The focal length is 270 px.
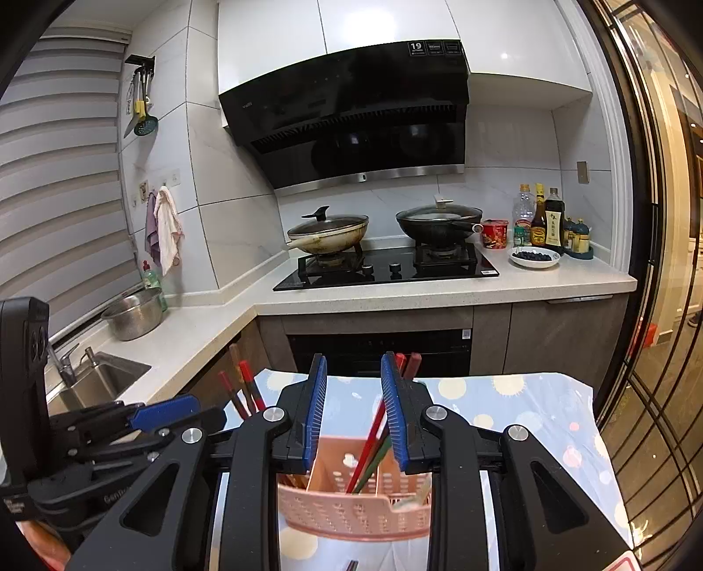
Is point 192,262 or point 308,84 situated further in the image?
point 192,262

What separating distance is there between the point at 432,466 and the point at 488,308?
2.429ft

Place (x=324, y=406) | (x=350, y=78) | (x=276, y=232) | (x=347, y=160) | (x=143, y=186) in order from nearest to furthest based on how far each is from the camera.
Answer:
(x=324, y=406) < (x=350, y=78) < (x=143, y=186) < (x=347, y=160) < (x=276, y=232)

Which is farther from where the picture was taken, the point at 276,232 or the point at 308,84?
the point at 276,232

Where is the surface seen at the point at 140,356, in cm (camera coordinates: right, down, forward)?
(-61.0, 17.7, 59.2)

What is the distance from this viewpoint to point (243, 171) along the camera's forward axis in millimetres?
1004

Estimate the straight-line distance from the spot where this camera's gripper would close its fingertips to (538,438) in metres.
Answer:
0.380

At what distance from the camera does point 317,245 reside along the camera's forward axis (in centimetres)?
95.0

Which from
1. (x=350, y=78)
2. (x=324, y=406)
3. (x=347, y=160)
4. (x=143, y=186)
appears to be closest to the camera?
(x=324, y=406)

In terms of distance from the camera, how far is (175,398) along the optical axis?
15.8cm

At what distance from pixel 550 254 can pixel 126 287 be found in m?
1.678

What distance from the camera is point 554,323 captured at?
2.217 ft

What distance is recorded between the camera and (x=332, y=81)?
27.75 inches

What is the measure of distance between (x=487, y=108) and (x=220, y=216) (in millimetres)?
1249

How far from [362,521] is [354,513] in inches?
1.09

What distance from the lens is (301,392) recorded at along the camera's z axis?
95mm

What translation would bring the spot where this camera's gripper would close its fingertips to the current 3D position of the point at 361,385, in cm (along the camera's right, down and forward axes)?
(1.5, 13.2, 36.0)

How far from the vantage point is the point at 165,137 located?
0.684 m

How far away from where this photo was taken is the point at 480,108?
0.936 meters

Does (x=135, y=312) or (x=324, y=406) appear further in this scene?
(x=135, y=312)

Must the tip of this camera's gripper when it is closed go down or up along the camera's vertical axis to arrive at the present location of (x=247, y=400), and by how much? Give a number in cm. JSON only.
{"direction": "down", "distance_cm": 6.8}

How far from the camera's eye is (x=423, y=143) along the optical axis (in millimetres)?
963

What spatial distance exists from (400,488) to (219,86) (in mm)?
1295

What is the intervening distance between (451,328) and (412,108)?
0.758m

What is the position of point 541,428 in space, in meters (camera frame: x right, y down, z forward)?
(0.299, 0.212, 0.317)

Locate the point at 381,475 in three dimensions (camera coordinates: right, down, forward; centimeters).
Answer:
(2.9, 18.8, 23.9)

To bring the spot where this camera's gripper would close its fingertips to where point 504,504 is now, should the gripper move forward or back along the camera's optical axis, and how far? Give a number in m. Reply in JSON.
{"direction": "back", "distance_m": 0.081}
